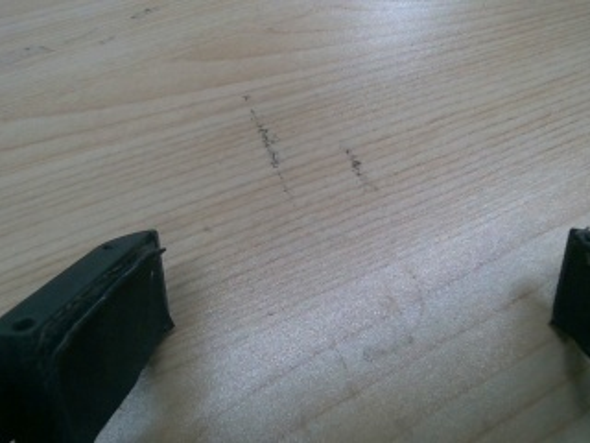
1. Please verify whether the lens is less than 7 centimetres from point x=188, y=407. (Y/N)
N
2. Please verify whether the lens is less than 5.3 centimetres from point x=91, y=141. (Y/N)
N
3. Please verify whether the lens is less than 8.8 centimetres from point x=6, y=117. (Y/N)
N
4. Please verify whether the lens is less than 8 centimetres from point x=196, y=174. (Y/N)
N
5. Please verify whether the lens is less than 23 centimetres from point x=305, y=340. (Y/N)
Y
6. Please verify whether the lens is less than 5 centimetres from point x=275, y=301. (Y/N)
N
